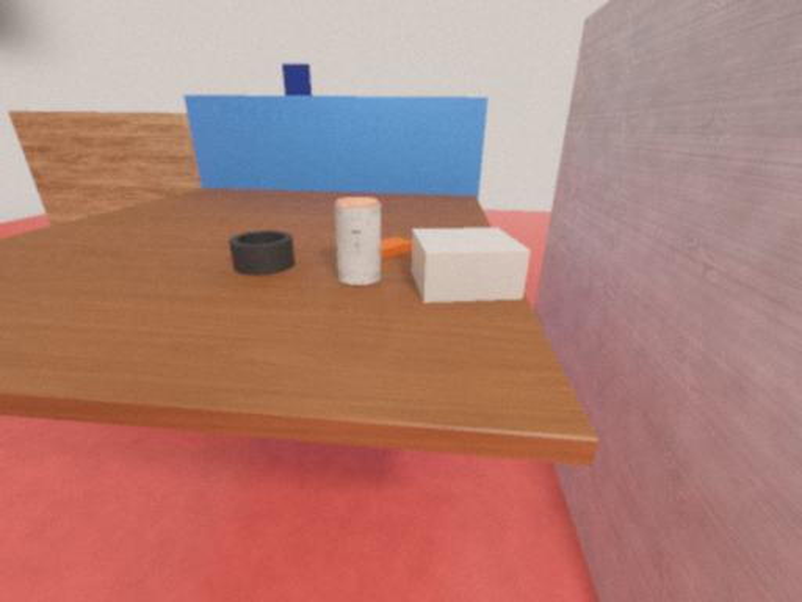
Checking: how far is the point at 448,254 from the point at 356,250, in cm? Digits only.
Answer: 13.5
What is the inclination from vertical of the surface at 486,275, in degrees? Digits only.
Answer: 0
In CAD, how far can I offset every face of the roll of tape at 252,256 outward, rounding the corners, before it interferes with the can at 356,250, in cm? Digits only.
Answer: 9.8
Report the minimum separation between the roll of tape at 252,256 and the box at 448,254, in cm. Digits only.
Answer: 20.2
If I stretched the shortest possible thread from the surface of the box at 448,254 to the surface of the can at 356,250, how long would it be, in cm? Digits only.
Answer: 5.3
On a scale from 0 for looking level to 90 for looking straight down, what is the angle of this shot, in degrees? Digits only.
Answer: 24
